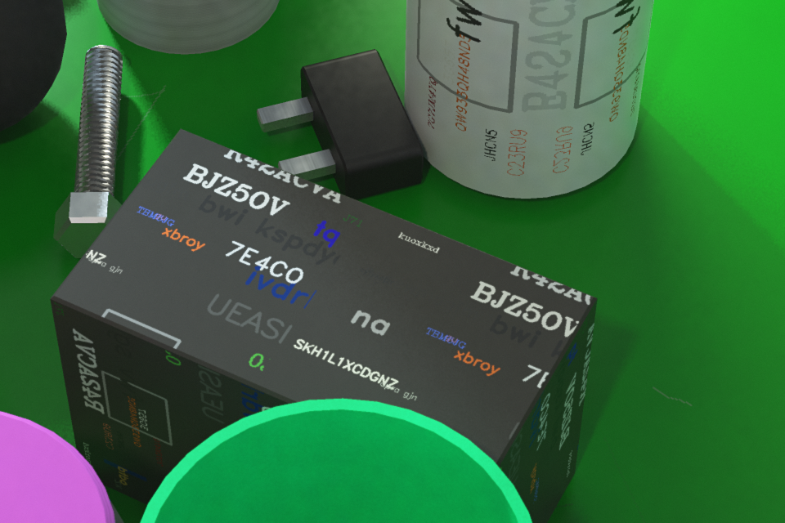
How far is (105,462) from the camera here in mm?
626

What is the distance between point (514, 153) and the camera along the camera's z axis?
2.222 feet

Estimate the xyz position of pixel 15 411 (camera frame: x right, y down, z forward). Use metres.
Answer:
(-0.105, 0.042, 0.652)

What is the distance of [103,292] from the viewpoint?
1.890 feet

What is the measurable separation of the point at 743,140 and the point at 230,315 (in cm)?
21.1

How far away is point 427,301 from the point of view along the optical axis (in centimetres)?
57.5

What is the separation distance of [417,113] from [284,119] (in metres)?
0.04

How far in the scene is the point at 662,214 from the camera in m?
0.70

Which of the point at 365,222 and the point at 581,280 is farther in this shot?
the point at 581,280

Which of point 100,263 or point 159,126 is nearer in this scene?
point 100,263

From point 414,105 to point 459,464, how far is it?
19.0 cm

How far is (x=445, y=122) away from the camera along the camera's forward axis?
0.68 metres

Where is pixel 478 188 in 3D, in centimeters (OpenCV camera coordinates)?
(2.6, -2.2, 69.4)

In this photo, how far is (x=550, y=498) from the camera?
62.1cm

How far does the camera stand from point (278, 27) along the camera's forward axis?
0.74 meters

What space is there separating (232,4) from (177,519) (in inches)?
9.60

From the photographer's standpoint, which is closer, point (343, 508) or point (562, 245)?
point (343, 508)
